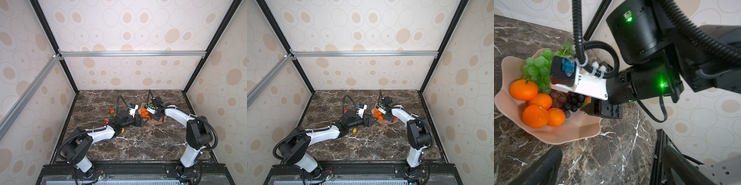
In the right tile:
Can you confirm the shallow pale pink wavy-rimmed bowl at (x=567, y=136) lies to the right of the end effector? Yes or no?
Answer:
No.
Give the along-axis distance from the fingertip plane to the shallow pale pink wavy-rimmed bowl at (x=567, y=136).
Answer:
95 mm.
